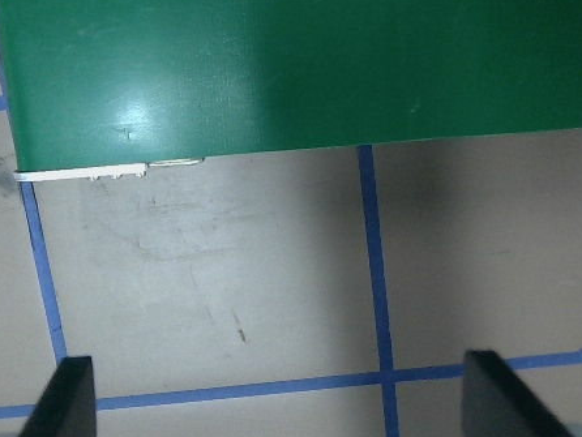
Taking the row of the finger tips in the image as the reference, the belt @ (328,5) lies above it.
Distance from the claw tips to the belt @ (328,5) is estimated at 230 millimeters.
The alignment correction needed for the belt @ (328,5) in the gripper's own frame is 45 millimeters to the right and 120 millimeters up.
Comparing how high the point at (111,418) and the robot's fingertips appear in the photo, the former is lower.
